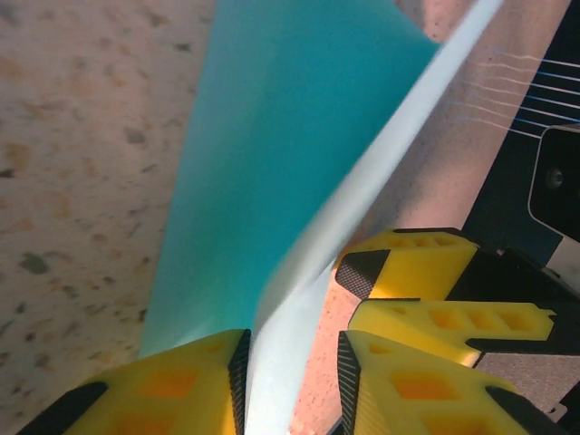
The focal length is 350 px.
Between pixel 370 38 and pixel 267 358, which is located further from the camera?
pixel 267 358

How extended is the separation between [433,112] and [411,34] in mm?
70

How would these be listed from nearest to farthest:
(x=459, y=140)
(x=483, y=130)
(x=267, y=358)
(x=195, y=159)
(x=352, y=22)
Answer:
(x=195, y=159)
(x=352, y=22)
(x=267, y=358)
(x=459, y=140)
(x=483, y=130)

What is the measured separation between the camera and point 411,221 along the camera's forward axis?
0.258m

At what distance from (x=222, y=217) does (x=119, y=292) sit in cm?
2.9

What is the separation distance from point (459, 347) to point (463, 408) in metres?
0.053

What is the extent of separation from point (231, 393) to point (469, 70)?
0.741ft

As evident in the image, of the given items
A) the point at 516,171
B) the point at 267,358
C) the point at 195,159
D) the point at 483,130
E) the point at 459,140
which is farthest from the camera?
the point at 516,171

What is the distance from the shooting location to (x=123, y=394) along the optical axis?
6.0cm

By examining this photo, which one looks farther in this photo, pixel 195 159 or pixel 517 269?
pixel 517 269

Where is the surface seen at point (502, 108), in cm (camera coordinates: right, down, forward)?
(23.1, -11.8, 38.0)

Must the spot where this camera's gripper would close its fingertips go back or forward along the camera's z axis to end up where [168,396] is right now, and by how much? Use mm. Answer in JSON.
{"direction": "back", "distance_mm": 32}

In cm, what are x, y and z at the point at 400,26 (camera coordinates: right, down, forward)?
(3.8, -6.6, 12.1)

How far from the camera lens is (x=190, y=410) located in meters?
0.056

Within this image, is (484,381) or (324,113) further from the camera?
(324,113)

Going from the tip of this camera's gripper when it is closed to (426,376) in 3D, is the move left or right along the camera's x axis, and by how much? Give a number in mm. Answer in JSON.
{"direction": "right", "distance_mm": 26}

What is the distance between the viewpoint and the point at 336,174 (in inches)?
5.10

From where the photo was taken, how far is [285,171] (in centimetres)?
10.3

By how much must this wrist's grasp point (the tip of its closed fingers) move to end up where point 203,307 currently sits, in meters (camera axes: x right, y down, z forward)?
(-0.026, -0.009, 0.006)

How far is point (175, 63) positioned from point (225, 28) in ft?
0.042

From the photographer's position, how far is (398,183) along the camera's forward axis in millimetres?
193

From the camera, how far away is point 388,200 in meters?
0.193

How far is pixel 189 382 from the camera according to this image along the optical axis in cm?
6.5

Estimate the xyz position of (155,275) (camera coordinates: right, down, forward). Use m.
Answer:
(-0.030, 0.013, 0.079)

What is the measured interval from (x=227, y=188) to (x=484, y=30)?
20.2 centimetres

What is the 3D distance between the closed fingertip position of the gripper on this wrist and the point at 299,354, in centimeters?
9.7

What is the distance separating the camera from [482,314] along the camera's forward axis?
119 mm
